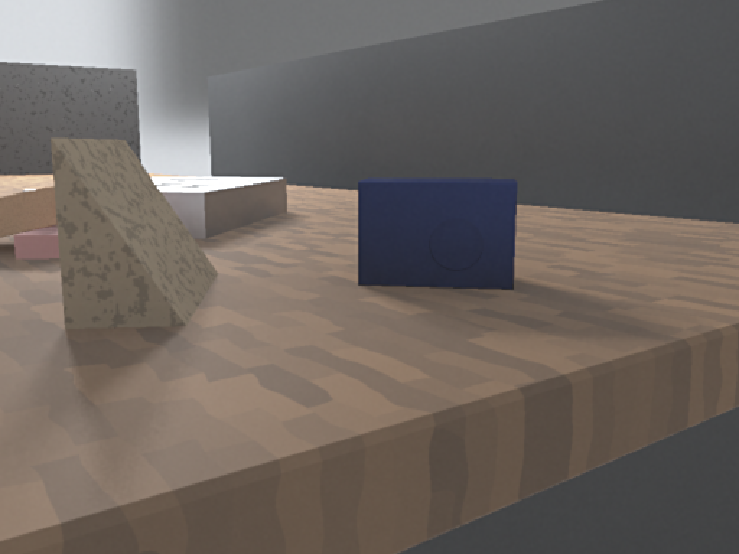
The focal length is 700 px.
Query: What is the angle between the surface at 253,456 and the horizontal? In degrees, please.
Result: 0 degrees.
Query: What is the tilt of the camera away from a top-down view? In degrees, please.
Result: 79 degrees.
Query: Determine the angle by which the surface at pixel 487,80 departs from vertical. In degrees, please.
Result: 0 degrees.
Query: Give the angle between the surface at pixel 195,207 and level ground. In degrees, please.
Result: 90 degrees.
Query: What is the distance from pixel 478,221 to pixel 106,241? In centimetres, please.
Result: 14.1 cm.
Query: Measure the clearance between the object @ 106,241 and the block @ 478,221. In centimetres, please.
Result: 6.1 cm.
